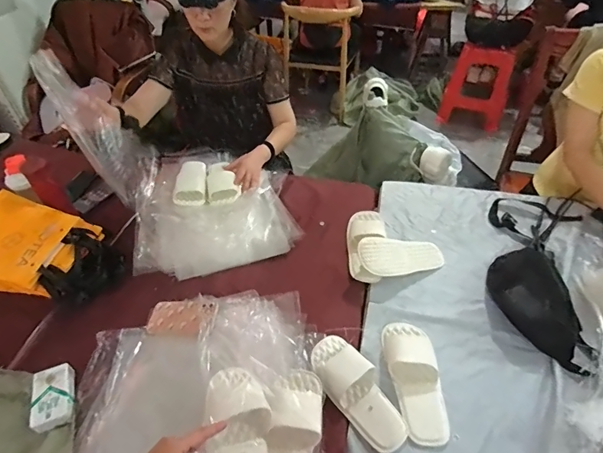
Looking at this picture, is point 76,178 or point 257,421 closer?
point 257,421

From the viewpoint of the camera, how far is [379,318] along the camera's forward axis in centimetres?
86.3

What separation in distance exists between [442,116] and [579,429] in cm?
202.9

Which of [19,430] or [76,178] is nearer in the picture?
[19,430]

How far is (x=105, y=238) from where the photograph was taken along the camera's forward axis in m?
0.959

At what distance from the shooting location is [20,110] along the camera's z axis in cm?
181.8

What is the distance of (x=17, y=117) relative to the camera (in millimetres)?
1781

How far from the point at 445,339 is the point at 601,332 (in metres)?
0.292

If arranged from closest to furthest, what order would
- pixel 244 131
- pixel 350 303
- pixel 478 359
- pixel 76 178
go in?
1. pixel 478 359
2. pixel 350 303
3. pixel 76 178
4. pixel 244 131

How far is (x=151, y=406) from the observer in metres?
0.722

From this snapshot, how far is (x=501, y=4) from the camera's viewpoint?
1.887 meters

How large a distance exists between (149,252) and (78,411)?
369mm

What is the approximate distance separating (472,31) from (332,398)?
6.872 feet

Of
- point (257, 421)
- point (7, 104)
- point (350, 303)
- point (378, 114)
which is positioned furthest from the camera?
point (7, 104)

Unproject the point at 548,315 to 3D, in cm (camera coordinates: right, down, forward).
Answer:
(49.6, 17.8, 79.9)

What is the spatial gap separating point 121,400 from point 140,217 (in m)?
0.481

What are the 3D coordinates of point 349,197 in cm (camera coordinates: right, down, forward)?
(14.0, -8.8, 112.8)

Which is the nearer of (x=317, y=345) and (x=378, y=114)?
(x=317, y=345)

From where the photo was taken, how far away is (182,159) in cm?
120.0

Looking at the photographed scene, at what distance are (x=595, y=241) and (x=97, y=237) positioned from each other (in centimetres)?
119.3

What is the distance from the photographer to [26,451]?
2.283 ft

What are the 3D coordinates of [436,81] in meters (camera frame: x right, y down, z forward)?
(0.840, -0.916, 2.396)

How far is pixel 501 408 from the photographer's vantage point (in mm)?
725
